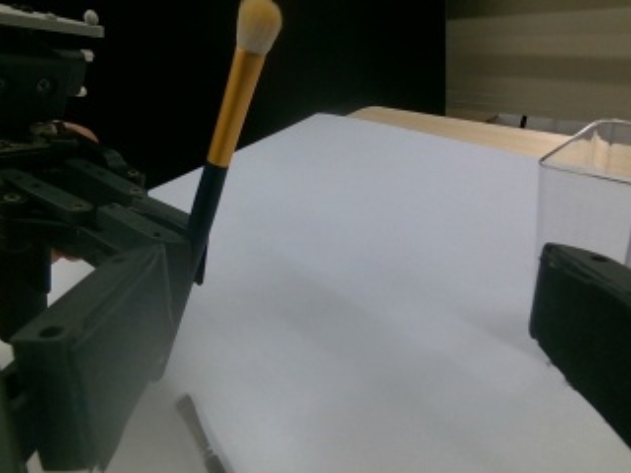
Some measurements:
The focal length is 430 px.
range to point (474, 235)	32.8 centimeters
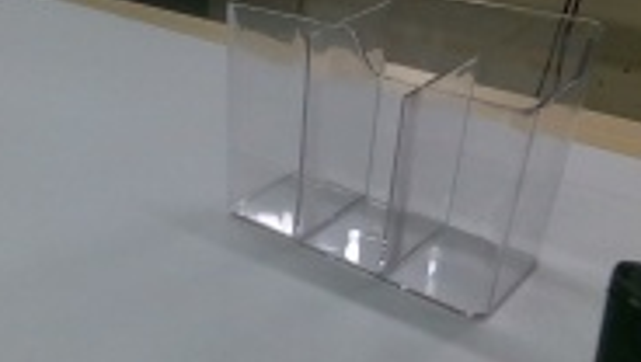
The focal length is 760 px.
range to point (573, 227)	36.5 centimeters
